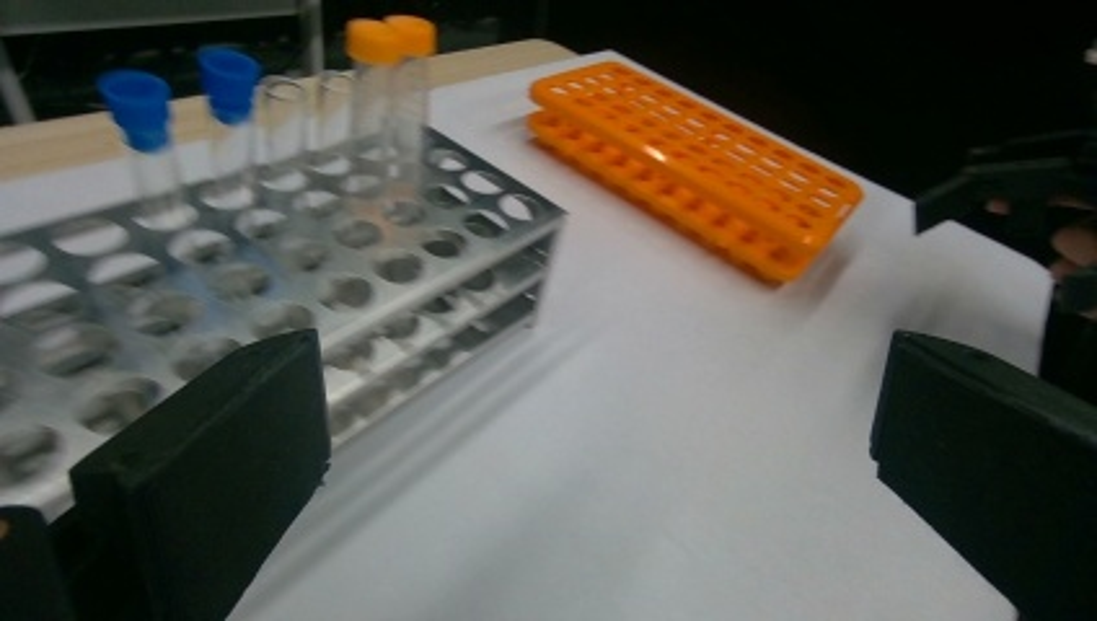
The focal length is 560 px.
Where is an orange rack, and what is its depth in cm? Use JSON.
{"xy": [759, 203], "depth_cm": 37.2}
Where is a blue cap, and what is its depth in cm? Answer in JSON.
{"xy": [231, 68], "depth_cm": 18.0}
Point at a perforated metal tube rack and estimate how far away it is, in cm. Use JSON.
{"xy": [135, 301], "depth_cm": 17.0}
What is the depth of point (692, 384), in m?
0.302
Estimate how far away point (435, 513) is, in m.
0.220
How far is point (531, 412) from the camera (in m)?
0.266
